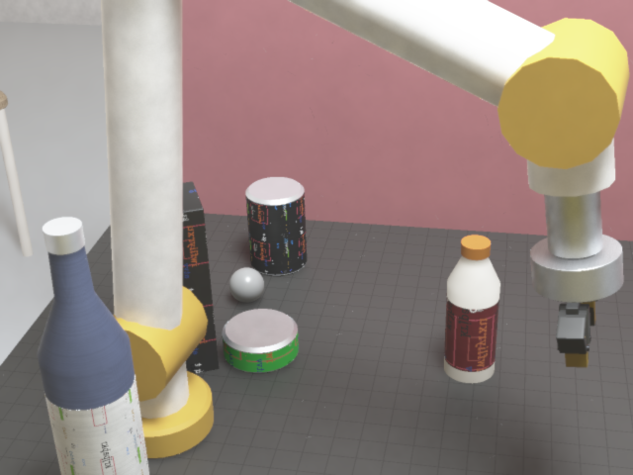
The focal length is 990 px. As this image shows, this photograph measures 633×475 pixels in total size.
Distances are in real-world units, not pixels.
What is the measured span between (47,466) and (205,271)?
249mm

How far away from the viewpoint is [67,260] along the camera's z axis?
30.29 inches

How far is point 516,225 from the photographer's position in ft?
4.87

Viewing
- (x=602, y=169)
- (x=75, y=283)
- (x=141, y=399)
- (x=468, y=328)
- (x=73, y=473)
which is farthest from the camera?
(x=468, y=328)

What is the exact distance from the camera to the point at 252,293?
119.9 cm

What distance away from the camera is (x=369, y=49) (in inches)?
54.90

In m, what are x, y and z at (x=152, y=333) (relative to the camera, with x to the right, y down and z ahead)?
(-0.152, 0.089, 0.919)

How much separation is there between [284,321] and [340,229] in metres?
0.29

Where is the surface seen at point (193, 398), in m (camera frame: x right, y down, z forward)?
(-0.125, 0.163, 1.004)

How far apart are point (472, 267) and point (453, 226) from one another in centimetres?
49.7

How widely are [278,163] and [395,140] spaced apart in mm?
185

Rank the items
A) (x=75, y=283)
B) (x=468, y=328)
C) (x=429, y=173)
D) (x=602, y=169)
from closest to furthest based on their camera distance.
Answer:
(x=602, y=169)
(x=75, y=283)
(x=468, y=328)
(x=429, y=173)

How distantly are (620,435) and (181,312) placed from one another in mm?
452

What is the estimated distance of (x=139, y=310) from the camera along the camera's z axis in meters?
0.91

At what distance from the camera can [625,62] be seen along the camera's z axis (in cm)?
73.2

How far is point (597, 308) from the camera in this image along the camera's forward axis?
1.19 metres

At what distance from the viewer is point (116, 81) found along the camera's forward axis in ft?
2.64

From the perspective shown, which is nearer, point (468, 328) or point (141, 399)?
point (141, 399)

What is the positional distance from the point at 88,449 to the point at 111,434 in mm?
23

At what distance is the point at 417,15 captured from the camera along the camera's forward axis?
0.70 m

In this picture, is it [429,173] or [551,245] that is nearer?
[551,245]

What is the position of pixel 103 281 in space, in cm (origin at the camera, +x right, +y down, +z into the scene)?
(-27.4, 5.7, 127.5)

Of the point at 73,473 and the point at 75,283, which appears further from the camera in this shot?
the point at 73,473
